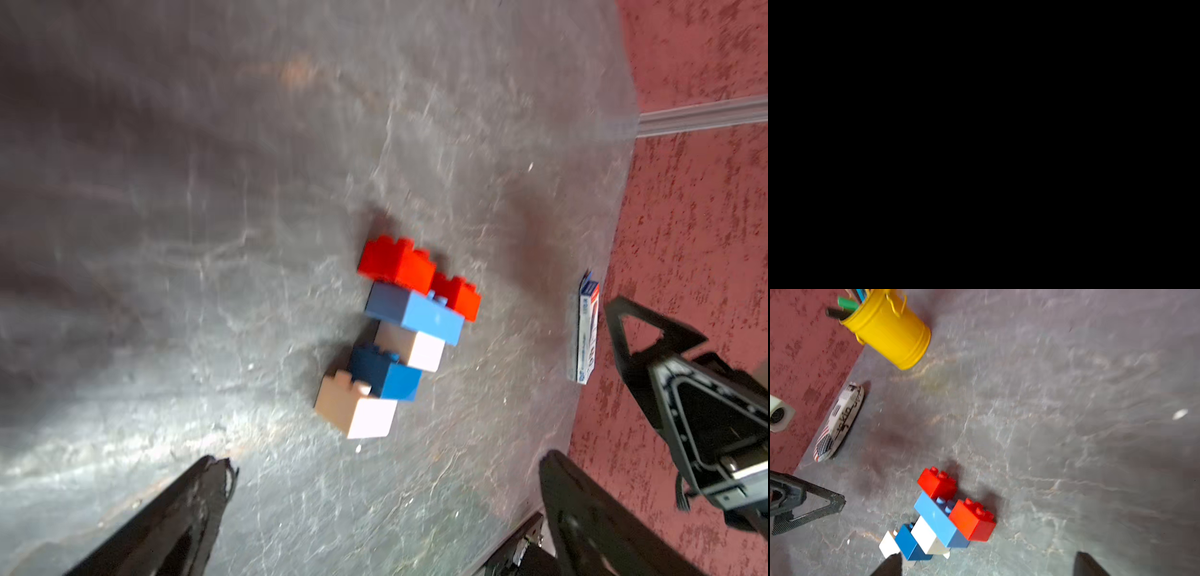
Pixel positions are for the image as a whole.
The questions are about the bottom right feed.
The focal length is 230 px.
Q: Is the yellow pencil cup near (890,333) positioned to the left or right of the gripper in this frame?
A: left
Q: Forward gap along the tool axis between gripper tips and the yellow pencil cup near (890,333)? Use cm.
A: about 33.8 centimetres
